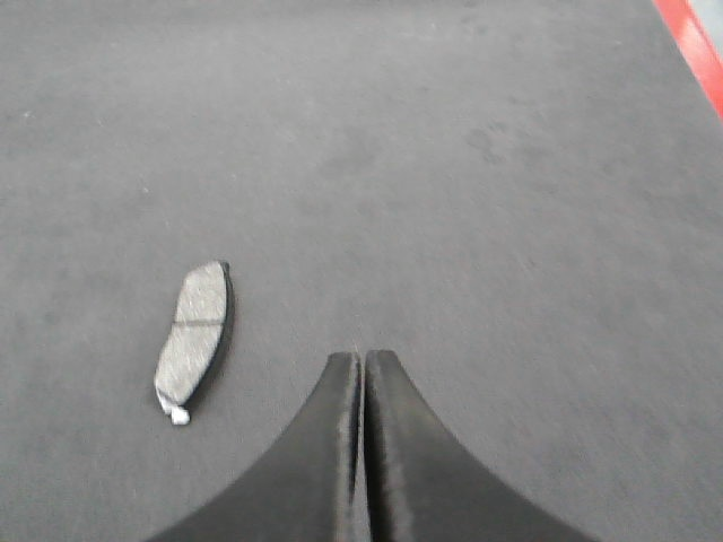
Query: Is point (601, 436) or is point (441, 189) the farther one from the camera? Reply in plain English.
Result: I think point (441, 189).
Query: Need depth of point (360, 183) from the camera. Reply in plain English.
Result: Roughly 17.1 inches.
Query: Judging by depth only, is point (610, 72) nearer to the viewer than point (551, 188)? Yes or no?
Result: no
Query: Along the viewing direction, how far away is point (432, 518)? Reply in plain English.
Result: Estimated at 2.4 inches.
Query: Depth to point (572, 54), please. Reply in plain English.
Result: It's about 20.3 inches away.
